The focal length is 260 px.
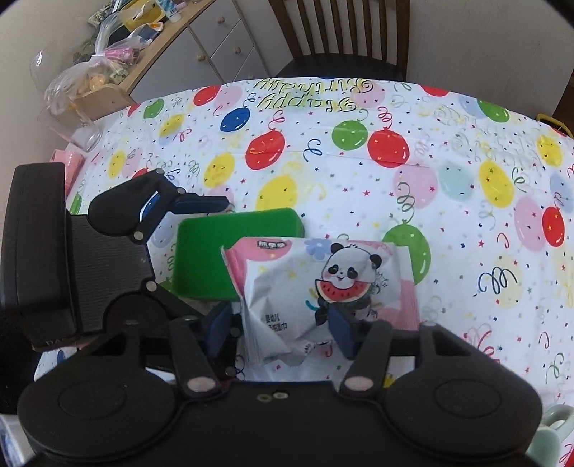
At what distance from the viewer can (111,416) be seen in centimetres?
3.8

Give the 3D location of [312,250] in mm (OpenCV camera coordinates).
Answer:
(19, 4, 161)

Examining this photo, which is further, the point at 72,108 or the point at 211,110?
the point at 72,108

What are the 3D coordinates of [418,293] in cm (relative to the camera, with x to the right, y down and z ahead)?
(10.5, 3.7, 18.4)

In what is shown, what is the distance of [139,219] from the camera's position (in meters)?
0.174

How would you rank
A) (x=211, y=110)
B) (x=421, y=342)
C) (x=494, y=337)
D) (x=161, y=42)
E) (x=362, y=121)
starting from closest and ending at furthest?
(x=421, y=342), (x=494, y=337), (x=362, y=121), (x=211, y=110), (x=161, y=42)

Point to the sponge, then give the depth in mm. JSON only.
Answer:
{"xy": [202, 257], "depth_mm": 210}

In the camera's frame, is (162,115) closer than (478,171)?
No

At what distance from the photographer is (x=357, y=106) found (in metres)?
0.255

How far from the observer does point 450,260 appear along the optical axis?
0.183m

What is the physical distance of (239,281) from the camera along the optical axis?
0.151m

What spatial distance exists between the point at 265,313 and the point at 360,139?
0.191 m

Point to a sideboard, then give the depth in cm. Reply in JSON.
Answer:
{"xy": [108, 93], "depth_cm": 39.5}

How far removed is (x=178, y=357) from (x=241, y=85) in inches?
14.22

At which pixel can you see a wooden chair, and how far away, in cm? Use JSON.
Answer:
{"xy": [337, 36], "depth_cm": 69.3}

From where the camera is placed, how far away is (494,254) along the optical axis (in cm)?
17.2

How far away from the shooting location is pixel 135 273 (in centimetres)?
15.1

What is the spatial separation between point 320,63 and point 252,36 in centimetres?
29.6

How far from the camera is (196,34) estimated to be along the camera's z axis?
0.533 m

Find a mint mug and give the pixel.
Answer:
(553,431)

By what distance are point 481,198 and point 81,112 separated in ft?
2.119
